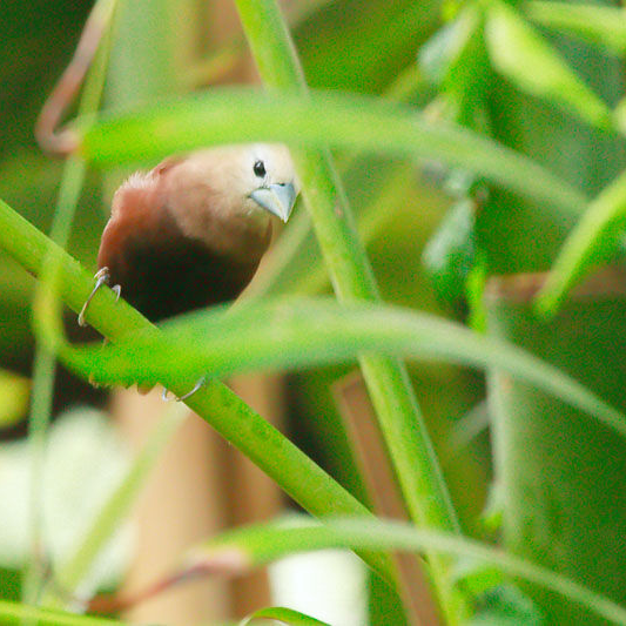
Q: What's the distance to the green leaf at <364, 335> from the camera position? In millimeters, please. Leave out the unit.
A: 403
